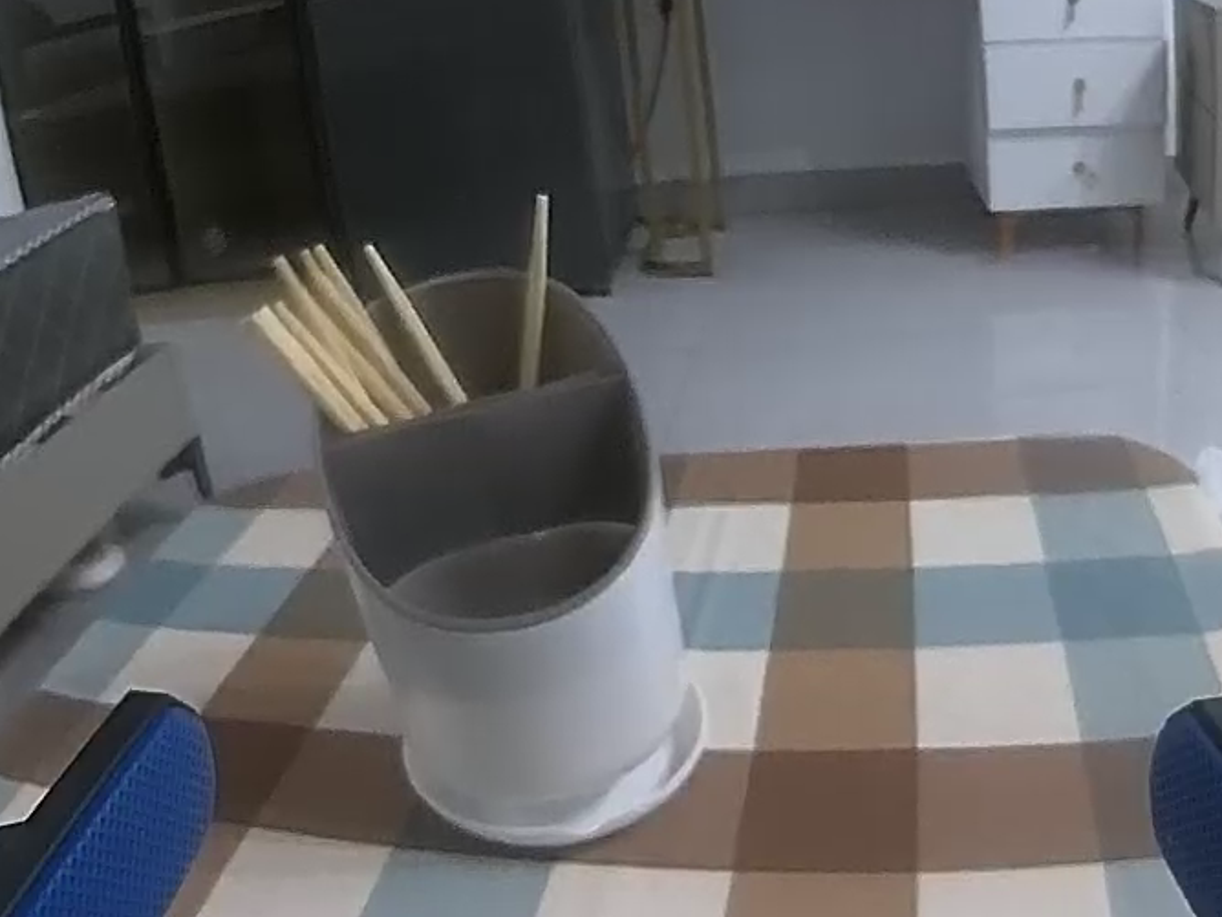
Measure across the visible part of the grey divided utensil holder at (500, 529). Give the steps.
Actual size ~ 20.5 cm
Opposite edges: (450, 276), (564, 845)
Size in the image = sqrt((564 - 450)**2 + (845 - 276)**2) = 580 px
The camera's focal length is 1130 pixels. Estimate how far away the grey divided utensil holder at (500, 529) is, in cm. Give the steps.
Distance = focal length * actual size / size in the image = 1130 * 20.5 / 580 = 39.9 cm
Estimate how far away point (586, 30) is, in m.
1.926
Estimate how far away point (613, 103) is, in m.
2.119
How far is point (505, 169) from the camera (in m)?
1.949
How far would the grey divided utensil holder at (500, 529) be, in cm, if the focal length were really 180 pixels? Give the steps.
Distance = focal length * actual size / size in the image = 180 * 20.5 / 580 = 6.4 cm
